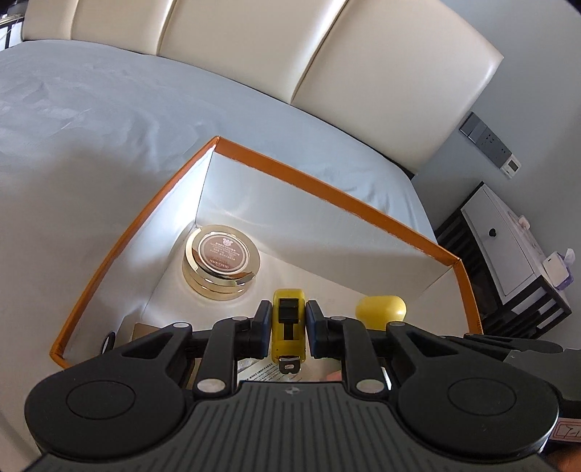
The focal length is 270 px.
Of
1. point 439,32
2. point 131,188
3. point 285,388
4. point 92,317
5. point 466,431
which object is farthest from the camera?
point 439,32

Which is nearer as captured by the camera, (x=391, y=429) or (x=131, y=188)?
(x=391, y=429)

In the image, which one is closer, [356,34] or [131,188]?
[131,188]

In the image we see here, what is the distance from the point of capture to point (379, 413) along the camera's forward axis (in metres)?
0.050

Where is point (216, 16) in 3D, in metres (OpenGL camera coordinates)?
(-0.210, 0.633, -0.538)

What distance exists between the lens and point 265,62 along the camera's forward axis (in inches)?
25.00

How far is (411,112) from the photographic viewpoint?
2.176 feet

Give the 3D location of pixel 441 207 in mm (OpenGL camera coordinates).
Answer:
(595, 138, -956)

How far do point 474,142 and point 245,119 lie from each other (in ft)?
2.575

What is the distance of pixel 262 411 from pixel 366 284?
288 mm

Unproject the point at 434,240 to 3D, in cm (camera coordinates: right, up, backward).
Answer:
(33.0, 0.6, -56.6)

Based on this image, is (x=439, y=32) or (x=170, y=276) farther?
(x=439, y=32)

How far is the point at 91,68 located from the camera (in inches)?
17.85

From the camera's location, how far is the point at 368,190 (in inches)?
21.70

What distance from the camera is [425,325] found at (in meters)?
0.286

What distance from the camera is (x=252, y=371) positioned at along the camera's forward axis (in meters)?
0.192

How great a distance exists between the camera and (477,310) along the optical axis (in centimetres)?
22.0

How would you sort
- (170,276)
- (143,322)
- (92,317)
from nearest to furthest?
(92,317), (143,322), (170,276)

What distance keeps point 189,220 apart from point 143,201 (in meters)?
0.079

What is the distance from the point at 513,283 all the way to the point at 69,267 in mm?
920

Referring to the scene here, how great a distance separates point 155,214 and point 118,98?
17.77 inches

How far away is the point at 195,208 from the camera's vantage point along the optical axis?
0.275 m

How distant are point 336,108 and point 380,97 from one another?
0.134 meters
